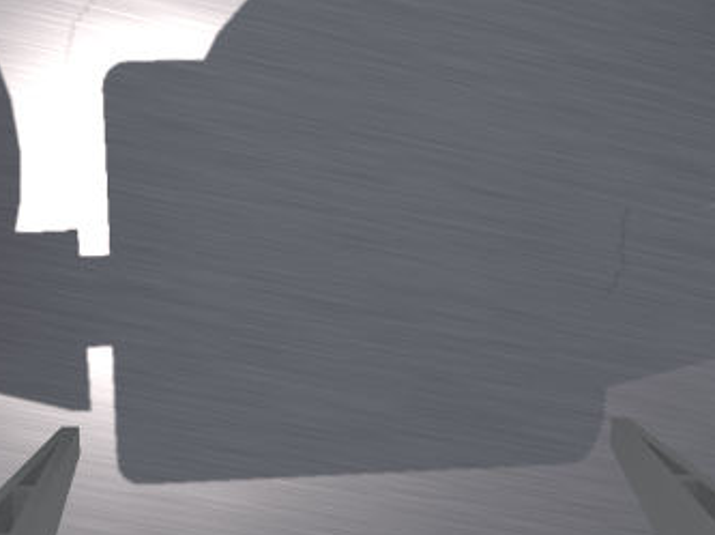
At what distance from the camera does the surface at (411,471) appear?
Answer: Somewhere near 0.198 meters.
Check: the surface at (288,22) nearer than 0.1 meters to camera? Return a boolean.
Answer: False
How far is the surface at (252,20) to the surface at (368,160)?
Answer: That's roughly 0.028 meters.
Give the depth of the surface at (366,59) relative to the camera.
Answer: 0.179 meters or so.
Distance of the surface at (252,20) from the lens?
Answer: Estimated at 0.175 meters.
